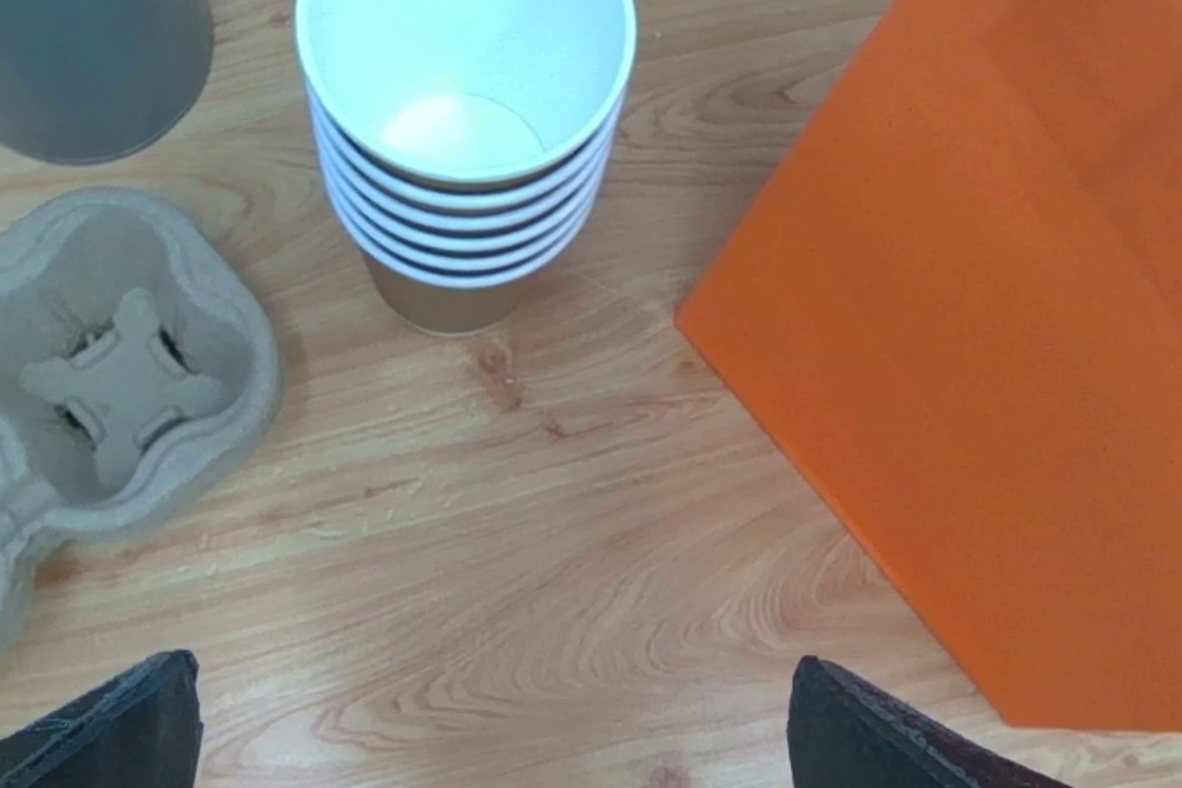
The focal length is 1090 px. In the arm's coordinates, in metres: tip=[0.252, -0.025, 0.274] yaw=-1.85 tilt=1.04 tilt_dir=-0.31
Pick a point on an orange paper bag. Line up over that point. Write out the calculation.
Orange paper bag: pixel (1176, 367)
Going straight down, the gripper lands at: (454, 720)
Error right in the image ≈ 0.150 m
Error up in the image ≈ 0.073 m
Image right, in the arm's axes = (cos(yaw), sin(yaw)) = (cos(-1.85), sin(-1.85)) = (-0.276, -0.961)
Image up, in the arm's axes = (-sin(yaw), cos(yaw)) = (0.961, -0.276)
Move = error right · image right + error up · image up = 0.150 · (-0.276, -0.961) + 0.073 · (0.961, -0.276) = (0.029, -0.164) m
Target = tip + move = (0.252, -0.025) + (0.029, -0.164) = (0.281, -0.189) m
Distance to move = √(0.029² + (-0.164)²) = 0.167 m
Lined up before the move (within 0.02 m)? 0.167 ≥ 0.02, so no
